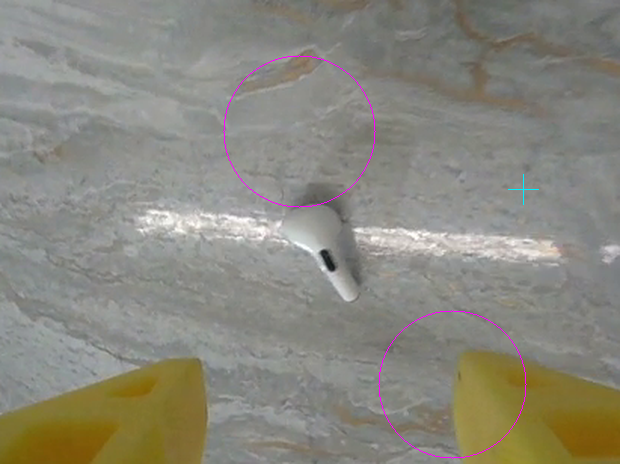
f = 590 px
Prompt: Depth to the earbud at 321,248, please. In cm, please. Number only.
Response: 17.5

